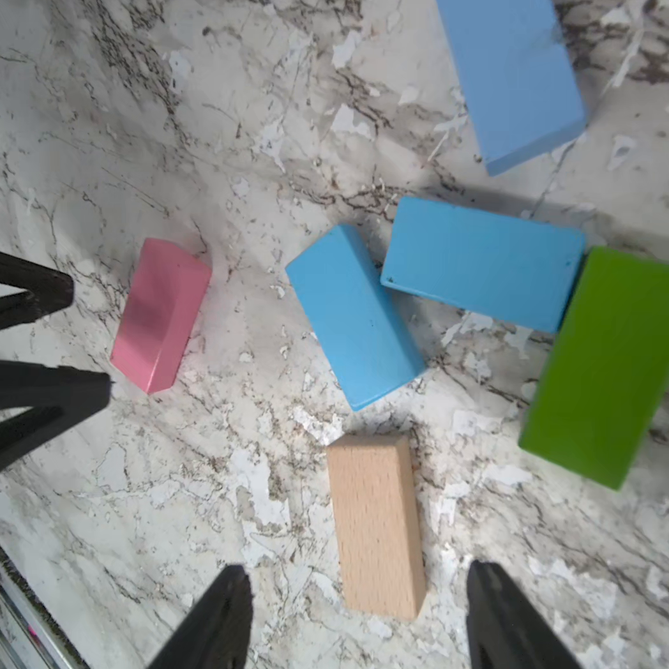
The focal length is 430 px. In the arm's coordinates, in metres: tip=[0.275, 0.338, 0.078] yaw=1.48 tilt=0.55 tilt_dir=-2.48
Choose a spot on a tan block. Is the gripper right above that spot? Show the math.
Tan block: pixel (369, 460)
Where the gripper would land: (428, 478)
Gap right in the picture: about -0.018 m
Gap up in the picture: about 0.008 m
Picture right, in the arm's axes = (cos(yaw), sin(yaw)) = (cos(1.48), sin(1.48)) = (0.091, 0.996)
Picture up, in the arm's axes = (-sin(yaw), cos(yaw)) = (-0.996, 0.091)
Move = gap right * picture right + gap up * picture up = -0.018 * (0.091, 0.996) + 0.008 * (-0.996, 0.091) = (-0.010, -0.017) m
Target = tip + move = (0.275, 0.338) + (-0.010, -0.017) = (0.265, 0.321) m
Length of the move = sqrt((-0.010)^2 + (-0.017)^2) = 0.01972 m
Lined up (within 0.02 m)? 0.01972 < 0.02, so yes
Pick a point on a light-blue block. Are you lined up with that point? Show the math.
Light-blue block: pixel (360, 330)
Where the gripper would land: (428, 478)
Gap right in the picture: about -0.021 m
Gap up in the picture: about 0.052 m
Picture right, in the arm's axes = (cos(yaw), sin(yaw)) = (cos(1.48), sin(1.48)) = (0.091, 0.996)
Picture up, in the arm's axes = (-sin(yaw), cos(yaw)) = (-0.996, 0.091)
Move = gap right * picture right + gap up * picture up = -0.021 * (0.091, 0.996) + 0.052 * (-0.996, 0.091) = (-0.054, -0.016) m
Target = tip + move = (0.275, 0.338) + (-0.054, -0.016) = (0.221, 0.322) m
Length of the move = sqrt((-0.054)^2 + (-0.016)^2) = 0.056 m
Lined up (within 0.02 m)? 0.056 >= 0.02, so no
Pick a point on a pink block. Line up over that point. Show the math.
Pink block: pixel (173, 277)
Where the gripper would land: (428, 478)
Gap right in the picture: about -0.105 m
Gap up in the picture: about 0.072 m
Picture right, in the arm's axes = (cos(yaw), sin(yaw)) = (cos(1.48), sin(1.48)) = (0.091, 0.996)
Picture up, in the arm's axes = (-sin(yaw), cos(yaw)) = (-0.996, 0.091)
Move = gap right * picture right + gap up * picture up = -0.105 * (0.091, 0.996) + 0.072 * (-0.996, 0.091) = (-0.081, -0.098) m
Target = tip + move = (0.275, 0.338) + (-0.081, -0.098) = (0.194, 0.240) m
Length of the move = sqrt((-0.081)^2 + (-0.098)^2) = 0.127 m
Already lined up (within 0.02 m)? 0.127 >= 0.02, so no
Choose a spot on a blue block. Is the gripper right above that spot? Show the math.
Blue block: pixel (493, 263)
Where the gripper would land: (428, 478)
Gap right in the picture: about 0.024 m
Gap up in the picture: about 0.072 m
Picture right, in the arm's axes = (cos(yaw), sin(yaw)) = (cos(1.48), sin(1.48)) = (0.091, 0.996)
Picture up, in the arm's axes = (-sin(yaw), cos(yaw)) = (-0.996, 0.091)
Move = gap right * picture right + gap up * picture up = 0.024 * (0.091, 0.996) + 0.072 * (-0.996, 0.091) = (-0.070, 0.030) m
Target = tip + move = (0.275, 0.338) + (-0.070, 0.030) = (0.205, 0.368) m
Length of the move = sqrt((-0.070)^2 + 0.030^2) = 0.076 m
Lined up (within 0.02 m)? 0.076 >= 0.02, so no
